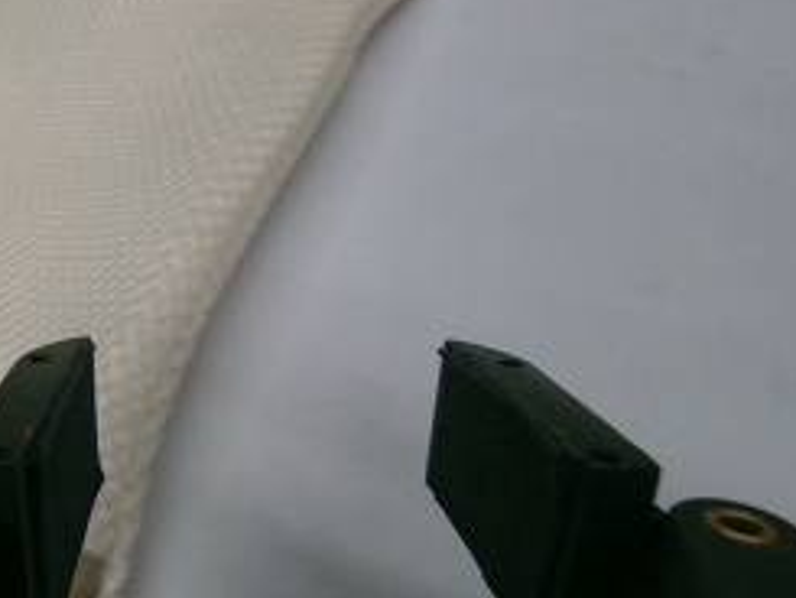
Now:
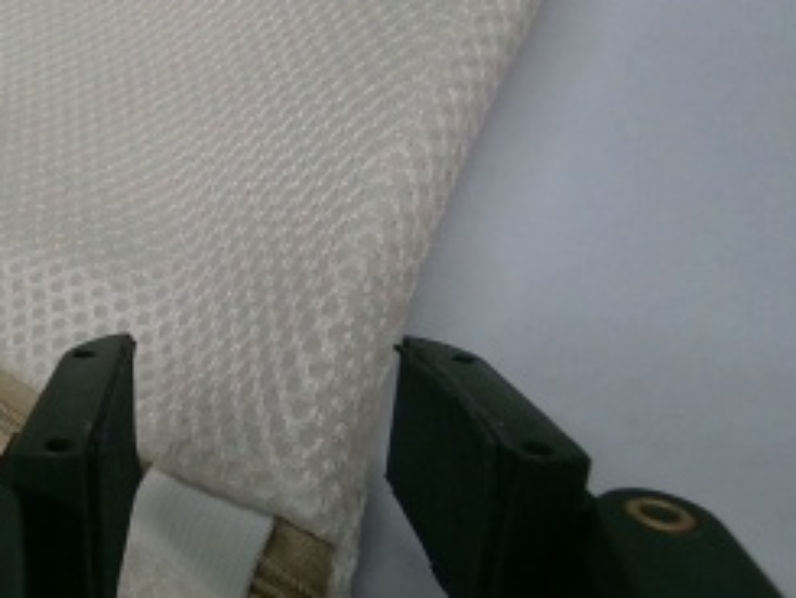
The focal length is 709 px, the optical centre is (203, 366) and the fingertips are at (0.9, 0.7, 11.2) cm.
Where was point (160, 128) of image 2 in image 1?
[8, 231]
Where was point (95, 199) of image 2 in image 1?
out of view
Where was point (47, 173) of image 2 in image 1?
out of view
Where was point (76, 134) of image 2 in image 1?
out of view
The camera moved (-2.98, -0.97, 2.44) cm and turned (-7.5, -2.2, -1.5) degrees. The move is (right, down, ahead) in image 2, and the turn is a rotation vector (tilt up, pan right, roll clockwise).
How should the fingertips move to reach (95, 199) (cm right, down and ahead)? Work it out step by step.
In image 1: out of view, so can't triangulate
Depth ≈ 15.0 cm
Right of the camera = (x - centre x) · depth / focal length = (95 - 203) · 15.0 / 709 = -2.3 cm
Down from the camera = (y - centre y) · depth / focal length = (199 - 366) · 15.0 / 709 = -3.5 cm
Offset = (right, down, depth) - fingertips = (-2.3, -3.5, 15.0) - (0.9, 0.7, 11.2) = (-3.2, -4.2, 3.8) cm
Would the fingertips close on that exact spot? no
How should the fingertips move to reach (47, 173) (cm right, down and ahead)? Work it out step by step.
In image 1: out of view, so can't triangulate
Depth ≈ 16.0 cm
Right of the camera = (x - centre x) · depth / focal length = (47 - 203) · 16.0 / 709 = -3.5 cm
Down from the camera = (y - centre y) · depth / focal length = (173 - 366) · 16.0 / 709 = -4.4 cm
Offset = (right, down, depth) - fingertips = (-3.5, -4.4, 16.0) - (0.9, 0.7, 11.2) = (-4.4, -5.1, 4.8) cm
Would the fingertips close on that exact spot? no
